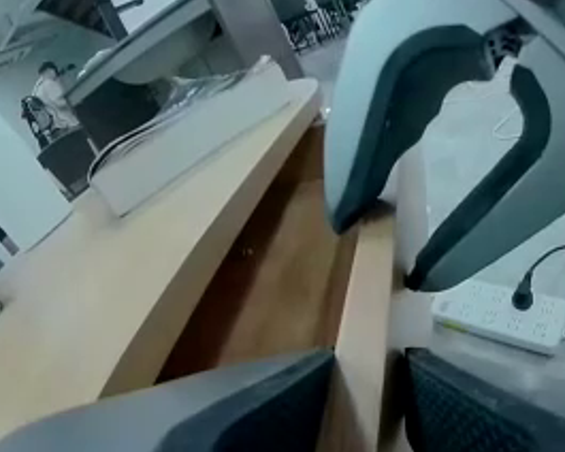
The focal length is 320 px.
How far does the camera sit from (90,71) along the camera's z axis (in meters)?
1.036

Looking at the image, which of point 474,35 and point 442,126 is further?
point 442,126

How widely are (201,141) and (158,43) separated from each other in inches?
35.93

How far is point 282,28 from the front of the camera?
1.176 meters

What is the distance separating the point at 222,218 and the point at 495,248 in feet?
0.382

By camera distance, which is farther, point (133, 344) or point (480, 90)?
point (480, 90)

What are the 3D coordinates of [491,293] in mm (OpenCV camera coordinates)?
(351, 125, 472)

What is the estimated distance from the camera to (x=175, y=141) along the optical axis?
23.9cm

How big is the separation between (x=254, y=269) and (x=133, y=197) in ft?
0.361

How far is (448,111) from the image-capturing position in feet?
3.680

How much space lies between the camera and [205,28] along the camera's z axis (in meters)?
0.915

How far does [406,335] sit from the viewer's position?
0.114 m

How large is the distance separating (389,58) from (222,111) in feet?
0.584

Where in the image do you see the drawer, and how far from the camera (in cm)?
[363,310], 10.9 cm

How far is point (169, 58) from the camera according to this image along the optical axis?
103.4cm

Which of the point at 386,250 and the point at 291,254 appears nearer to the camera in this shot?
the point at 386,250

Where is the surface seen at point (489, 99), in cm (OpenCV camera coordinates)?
(80.1, -50.5, 103.1)

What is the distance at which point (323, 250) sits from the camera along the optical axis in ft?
0.818
